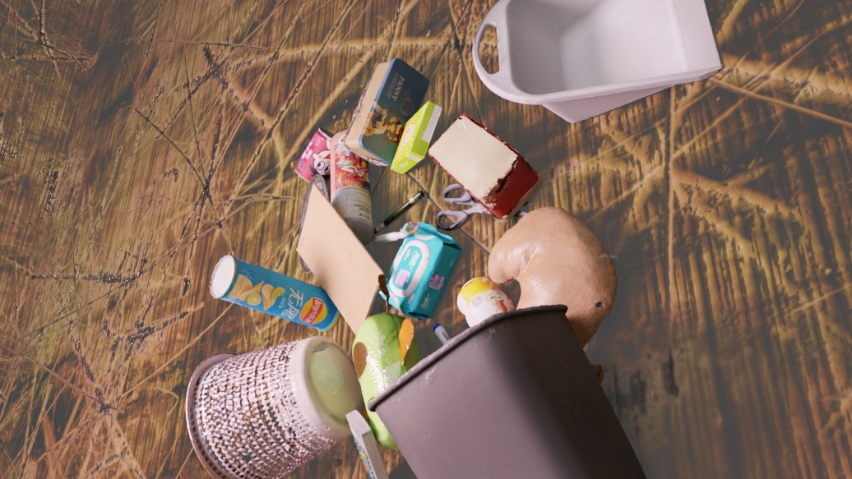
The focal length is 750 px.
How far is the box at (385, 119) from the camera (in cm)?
127.6
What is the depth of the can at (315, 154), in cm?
141.0
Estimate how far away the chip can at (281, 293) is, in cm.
121.6
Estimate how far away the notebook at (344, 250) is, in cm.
119.6
